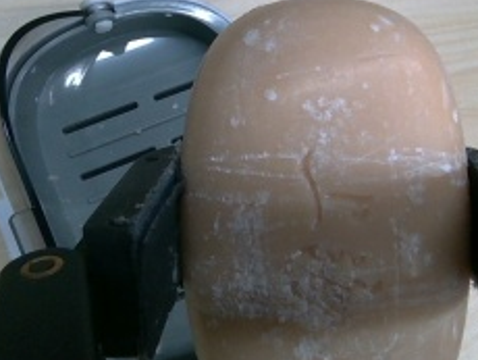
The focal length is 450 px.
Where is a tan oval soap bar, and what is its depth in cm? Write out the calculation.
Pixel: (325, 159)
Opposite edges: (183, 198), (466, 198)
Apparent size = 466 - 183 = 283 px
Physical size ~ 5.3 cm
Distance = focal length * physical size / apparent size = 450 * 5.3 / 283 = 8.4 cm
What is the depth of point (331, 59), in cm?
8.2
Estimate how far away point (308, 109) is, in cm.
8.0
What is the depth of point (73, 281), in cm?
6.3
